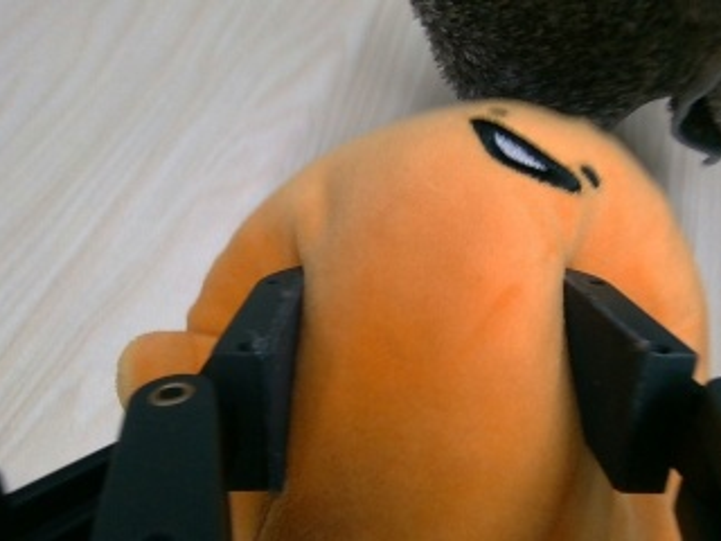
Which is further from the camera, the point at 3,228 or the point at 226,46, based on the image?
the point at 226,46

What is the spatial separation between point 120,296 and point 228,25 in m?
0.164

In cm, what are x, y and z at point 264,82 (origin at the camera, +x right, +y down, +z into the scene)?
(-4.8, -9.5, 24.9)

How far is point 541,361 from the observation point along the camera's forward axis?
0.082 m

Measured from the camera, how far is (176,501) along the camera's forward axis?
50mm

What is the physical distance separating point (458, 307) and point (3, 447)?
16.7cm

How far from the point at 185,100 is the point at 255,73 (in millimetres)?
37

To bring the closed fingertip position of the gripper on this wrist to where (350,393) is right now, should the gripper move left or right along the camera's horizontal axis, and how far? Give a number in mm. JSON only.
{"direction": "left", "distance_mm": 17}

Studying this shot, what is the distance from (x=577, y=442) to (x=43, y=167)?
0.779 ft

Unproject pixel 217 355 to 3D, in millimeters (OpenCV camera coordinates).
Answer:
(-21, 12, 72)

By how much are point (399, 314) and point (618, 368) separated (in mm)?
36

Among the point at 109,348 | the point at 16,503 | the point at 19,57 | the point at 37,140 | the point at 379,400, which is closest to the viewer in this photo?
the point at 16,503

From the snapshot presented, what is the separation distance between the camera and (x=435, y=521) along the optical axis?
0.260 ft

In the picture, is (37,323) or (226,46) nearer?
(37,323)

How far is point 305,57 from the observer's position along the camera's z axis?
0.257 meters

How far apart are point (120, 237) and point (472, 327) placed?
17.2 centimetres

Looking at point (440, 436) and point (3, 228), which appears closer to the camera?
point (440, 436)

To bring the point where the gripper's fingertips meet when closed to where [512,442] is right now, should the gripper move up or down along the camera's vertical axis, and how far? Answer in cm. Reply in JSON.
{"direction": "down", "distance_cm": 2.1}

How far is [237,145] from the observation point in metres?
0.229

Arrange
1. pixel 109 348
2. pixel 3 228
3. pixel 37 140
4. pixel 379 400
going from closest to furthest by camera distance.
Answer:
pixel 379 400 → pixel 109 348 → pixel 3 228 → pixel 37 140

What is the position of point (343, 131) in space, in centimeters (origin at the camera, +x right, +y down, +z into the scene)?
(-0.8, -6.6, 23.3)

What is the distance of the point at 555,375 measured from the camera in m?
0.084

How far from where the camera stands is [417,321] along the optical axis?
83 millimetres

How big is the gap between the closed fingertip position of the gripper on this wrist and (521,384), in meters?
0.036

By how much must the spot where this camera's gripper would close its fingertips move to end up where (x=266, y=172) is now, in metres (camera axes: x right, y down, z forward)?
(-0.057, -0.051, 0.108)

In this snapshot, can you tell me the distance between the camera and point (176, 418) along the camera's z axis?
6.3 centimetres

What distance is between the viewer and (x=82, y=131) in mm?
232
